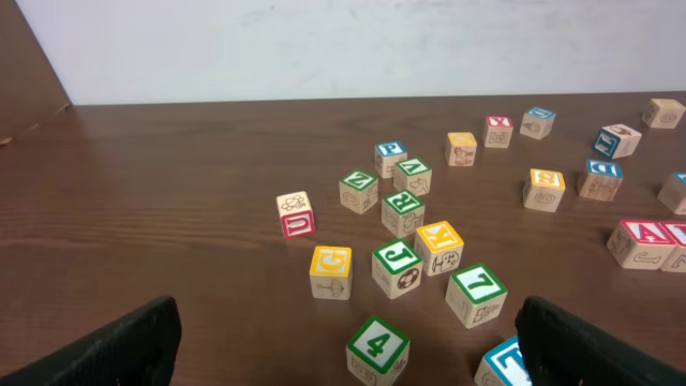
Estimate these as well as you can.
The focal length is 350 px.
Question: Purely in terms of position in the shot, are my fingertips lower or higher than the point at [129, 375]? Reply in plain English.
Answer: In the shot, the fingertips appear higher than the point at [129, 375].

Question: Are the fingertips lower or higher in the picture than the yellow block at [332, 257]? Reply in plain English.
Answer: The fingertips are lower in the picture.

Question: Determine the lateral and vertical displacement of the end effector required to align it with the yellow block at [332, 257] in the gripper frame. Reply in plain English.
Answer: You'd move 1.0 centimetres left and 9.5 centimetres down.

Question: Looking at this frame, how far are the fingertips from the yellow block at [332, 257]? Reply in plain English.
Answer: I'd put it at 18.2 centimetres.

